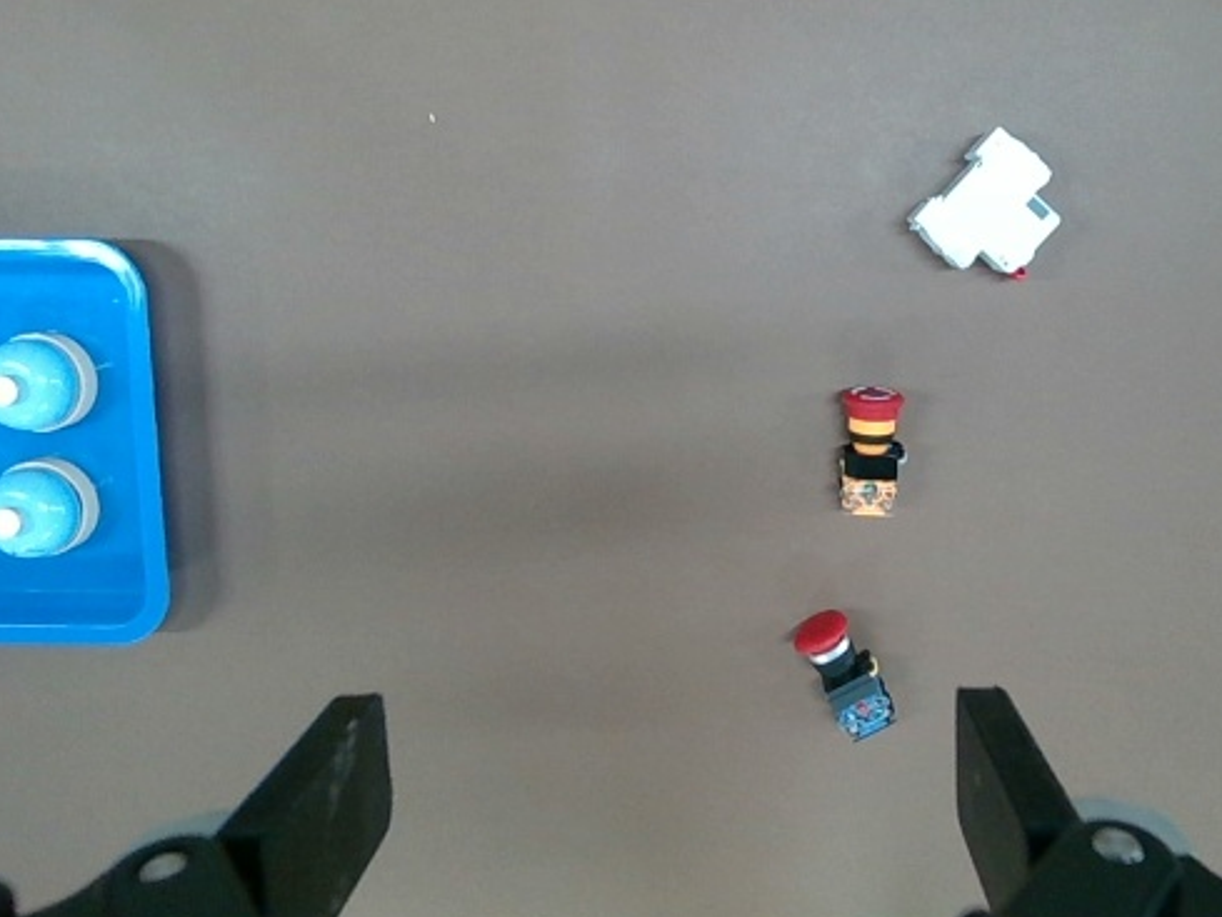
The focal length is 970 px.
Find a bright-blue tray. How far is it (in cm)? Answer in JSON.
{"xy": [98, 590], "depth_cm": 65.0}
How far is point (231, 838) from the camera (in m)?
0.114
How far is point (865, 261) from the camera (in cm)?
61.2
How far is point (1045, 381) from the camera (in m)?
0.619
